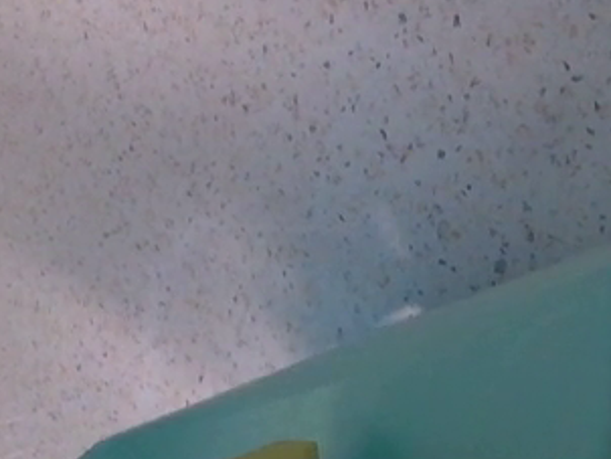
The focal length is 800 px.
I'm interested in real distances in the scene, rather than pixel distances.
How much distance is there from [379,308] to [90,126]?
0.713 ft

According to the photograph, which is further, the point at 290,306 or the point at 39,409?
the point at 39,409

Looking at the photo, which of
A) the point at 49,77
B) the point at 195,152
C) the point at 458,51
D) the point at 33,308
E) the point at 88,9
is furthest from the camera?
the point at 33,308

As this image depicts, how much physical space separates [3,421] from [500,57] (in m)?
0.467

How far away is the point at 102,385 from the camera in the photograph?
1.454 feet

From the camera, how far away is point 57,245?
0.468m

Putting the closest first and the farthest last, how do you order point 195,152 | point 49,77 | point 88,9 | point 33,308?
1. point 195,152
2. point 88,9
3. point 49,77
4. point 33,308

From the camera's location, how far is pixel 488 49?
0.721 feet

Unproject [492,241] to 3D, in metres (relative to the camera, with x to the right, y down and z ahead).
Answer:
(0.055, 0.004, 0.227)

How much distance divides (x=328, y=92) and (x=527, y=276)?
3.90 inches

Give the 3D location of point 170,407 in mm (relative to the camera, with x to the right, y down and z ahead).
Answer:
(-61, 82, 387)

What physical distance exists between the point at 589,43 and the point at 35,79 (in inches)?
13.91

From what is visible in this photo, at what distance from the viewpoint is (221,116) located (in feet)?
1.075

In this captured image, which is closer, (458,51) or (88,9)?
(458,51)

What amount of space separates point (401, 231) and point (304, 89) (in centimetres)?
6.7

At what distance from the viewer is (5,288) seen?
0.540 metres

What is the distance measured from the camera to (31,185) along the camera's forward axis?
0.487m

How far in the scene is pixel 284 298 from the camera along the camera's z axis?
1.013ft

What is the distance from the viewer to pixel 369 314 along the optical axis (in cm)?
27.3

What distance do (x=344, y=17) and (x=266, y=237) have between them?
0.305ft

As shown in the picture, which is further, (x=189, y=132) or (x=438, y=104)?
(x=189, y=132)

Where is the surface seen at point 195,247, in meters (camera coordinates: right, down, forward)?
(-0.046, 0.007, 0.354)

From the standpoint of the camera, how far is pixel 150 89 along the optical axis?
0.370 m
